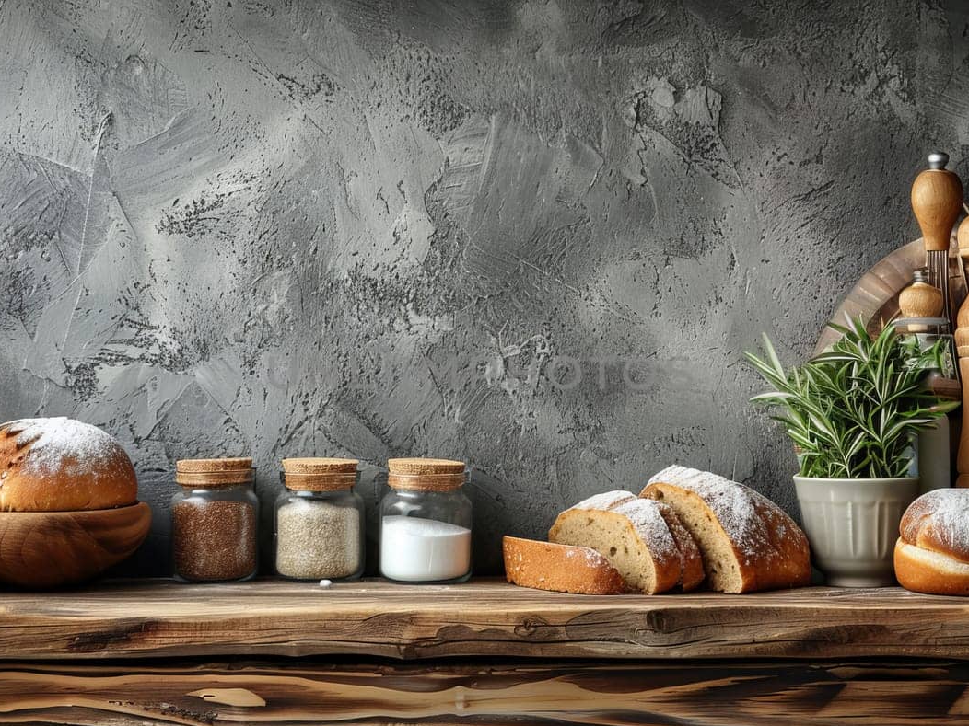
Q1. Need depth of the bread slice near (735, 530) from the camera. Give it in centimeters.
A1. 90.6 cm

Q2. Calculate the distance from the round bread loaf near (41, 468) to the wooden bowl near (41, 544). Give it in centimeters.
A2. 5.7 cm

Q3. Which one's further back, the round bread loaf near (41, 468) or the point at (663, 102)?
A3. The point at (663, 102)

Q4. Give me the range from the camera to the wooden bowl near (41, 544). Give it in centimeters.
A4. 88.7 cm

